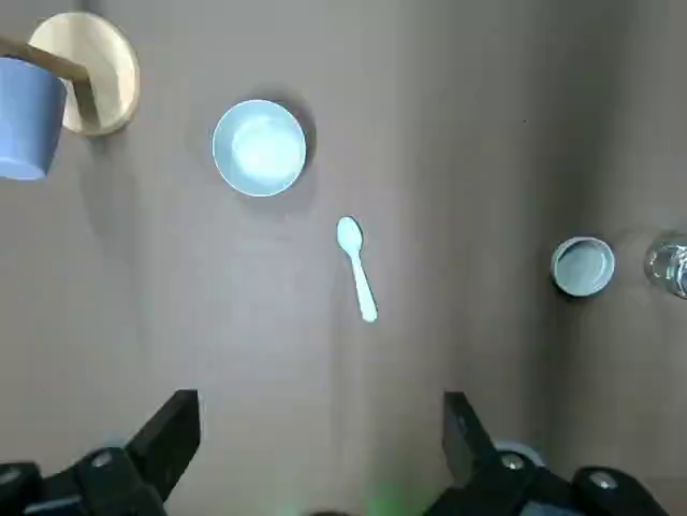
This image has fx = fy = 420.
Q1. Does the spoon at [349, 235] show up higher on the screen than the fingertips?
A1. Yes

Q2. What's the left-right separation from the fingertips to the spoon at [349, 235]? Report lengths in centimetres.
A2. Right: 0.6 centimetres

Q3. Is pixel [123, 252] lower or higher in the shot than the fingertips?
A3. Higher

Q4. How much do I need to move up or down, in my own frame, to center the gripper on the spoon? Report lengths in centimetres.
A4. Up: 3.5 centimetres

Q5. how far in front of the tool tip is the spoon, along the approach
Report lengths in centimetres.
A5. 44.2 centimetres

